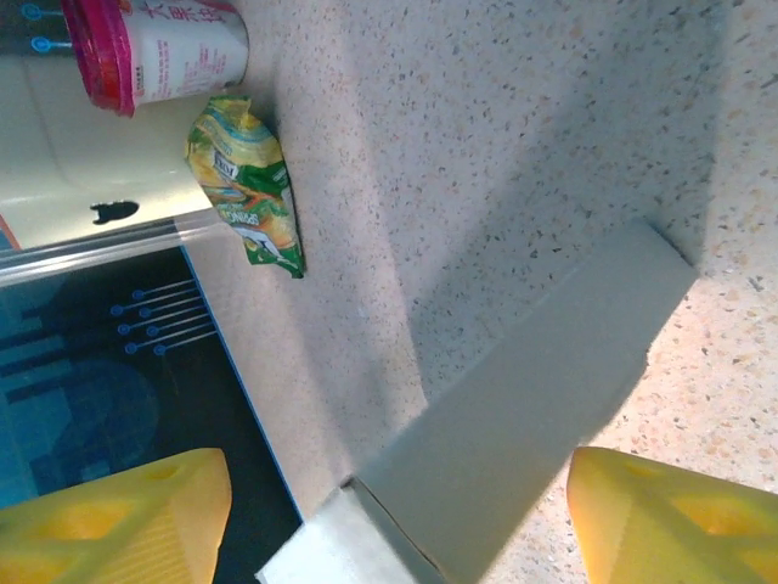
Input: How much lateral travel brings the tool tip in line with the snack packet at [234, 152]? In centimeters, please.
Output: 11.7 centimeters to the left
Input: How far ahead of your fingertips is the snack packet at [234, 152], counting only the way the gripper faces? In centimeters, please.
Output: 28.7 centimeters
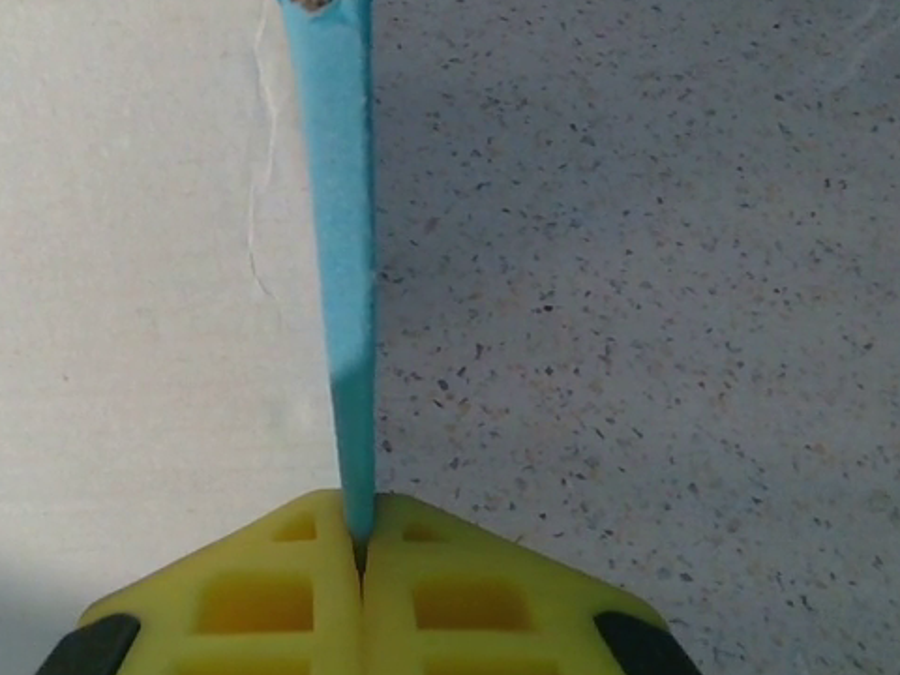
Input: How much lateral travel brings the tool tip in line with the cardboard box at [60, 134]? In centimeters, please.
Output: 3.9 centimeters to the left
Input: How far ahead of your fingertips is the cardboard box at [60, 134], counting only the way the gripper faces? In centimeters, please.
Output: 2.4 centimeters
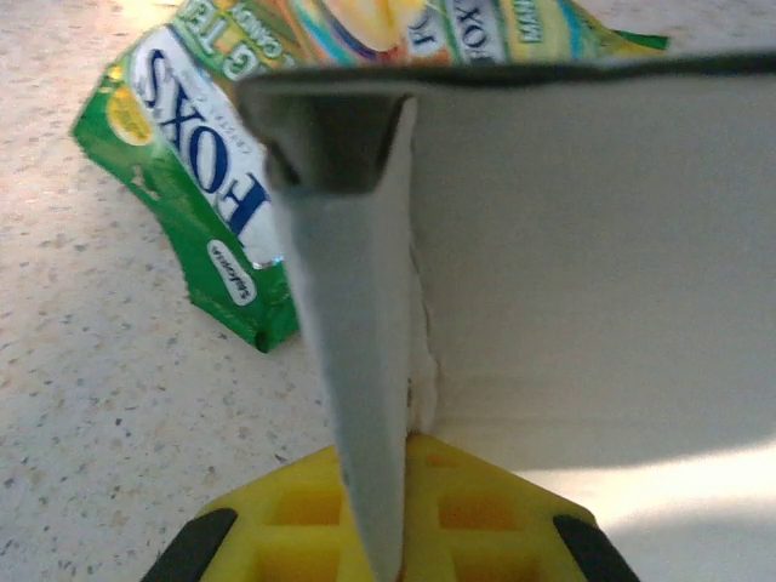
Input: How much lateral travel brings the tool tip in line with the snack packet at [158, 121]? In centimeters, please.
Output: 8.2 centimeters to the left
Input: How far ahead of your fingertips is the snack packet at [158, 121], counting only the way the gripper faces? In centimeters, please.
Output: 10.1 centimeters
